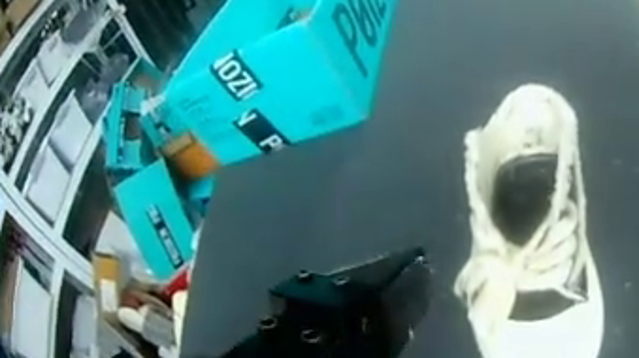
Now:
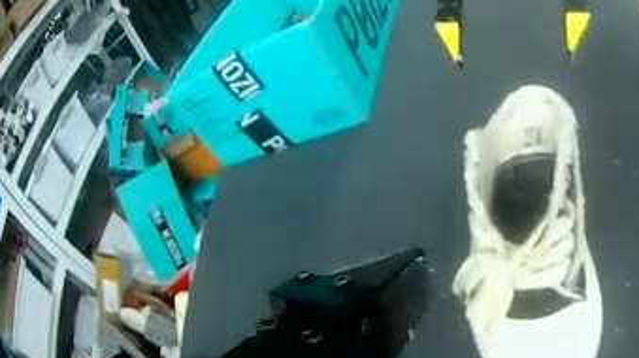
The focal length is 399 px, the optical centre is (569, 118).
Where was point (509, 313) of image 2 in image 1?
[512, 315]
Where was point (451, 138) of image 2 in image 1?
[451, 138]
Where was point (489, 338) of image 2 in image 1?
[491, 339]
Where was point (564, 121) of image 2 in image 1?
[565, 121]
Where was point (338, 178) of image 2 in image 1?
[336, 177]
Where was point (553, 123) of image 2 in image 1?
[553, 123]
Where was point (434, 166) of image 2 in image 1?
[433, 166]
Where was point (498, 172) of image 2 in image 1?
[499, 173]
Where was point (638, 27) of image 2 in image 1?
[637, 25]
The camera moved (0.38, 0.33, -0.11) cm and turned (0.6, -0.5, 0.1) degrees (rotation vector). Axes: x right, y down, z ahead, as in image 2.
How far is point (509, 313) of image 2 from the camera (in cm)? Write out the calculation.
Match in image 1: (512, 315)
Lens distortion: too large to triangulate
Depth ≈ 23.0 cm
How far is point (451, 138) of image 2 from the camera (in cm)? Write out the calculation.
Match in image 1: (451, 138)
Lens distortion: small
With the camera's turn undone = (451, 138) rotated by (-0.6, 0.5, -0.1) degrees = (455, 142)
Shift in x = 455 - 451 = 4 px, too small to triangulate
Depth ≈ 42.1 cm
